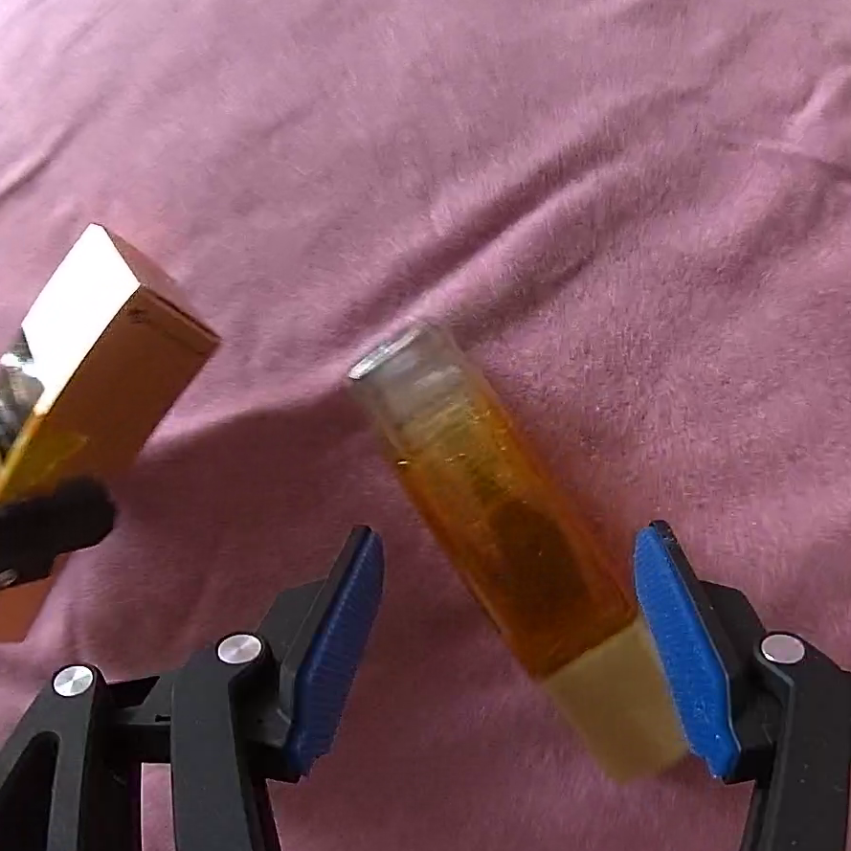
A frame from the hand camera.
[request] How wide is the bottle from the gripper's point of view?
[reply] 1.2 in.
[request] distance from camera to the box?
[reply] 4.2 in.
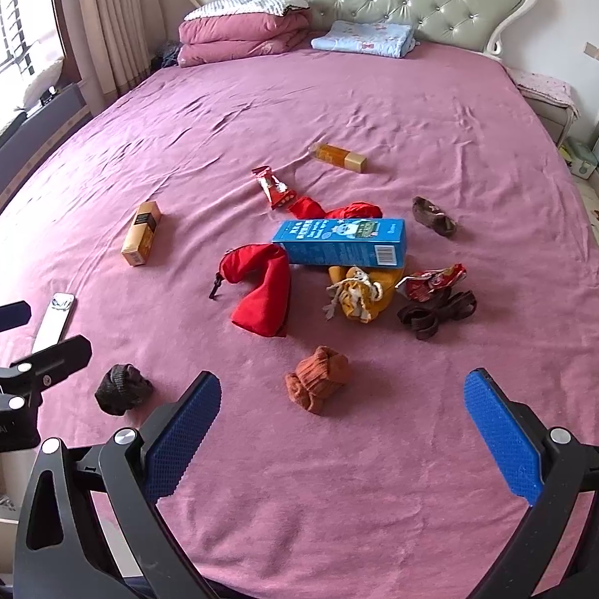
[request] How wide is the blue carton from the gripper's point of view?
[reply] 2.3 in.
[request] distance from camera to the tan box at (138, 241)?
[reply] 16.7 in.
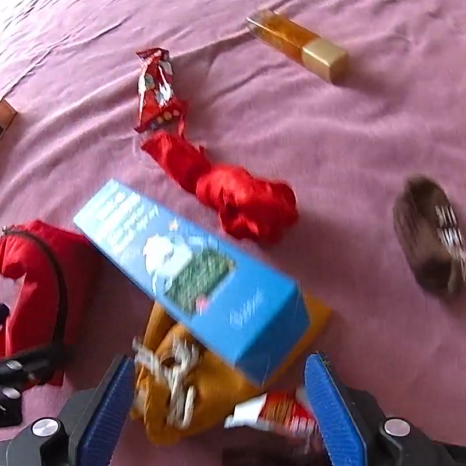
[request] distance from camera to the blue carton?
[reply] 6.2 in.
